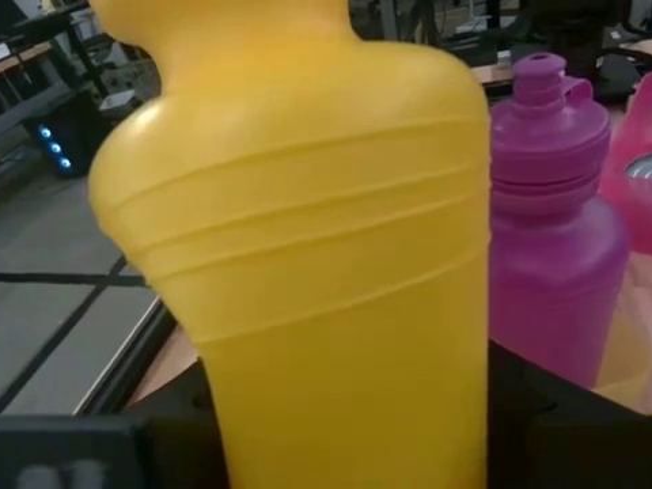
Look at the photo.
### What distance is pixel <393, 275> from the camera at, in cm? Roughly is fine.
Somewhere near 6 cm.

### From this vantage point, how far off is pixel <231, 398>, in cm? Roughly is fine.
Pixel <231, 398> sits about 6 cm away.

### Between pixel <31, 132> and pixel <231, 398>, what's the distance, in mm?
That's roughly 3742 mm.

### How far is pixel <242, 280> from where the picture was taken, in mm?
Pixel <242, 280> sits about 60 mm away.

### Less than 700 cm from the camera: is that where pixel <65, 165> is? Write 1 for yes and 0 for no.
1

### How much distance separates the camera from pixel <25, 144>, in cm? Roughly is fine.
Its depth is about 331 cm.

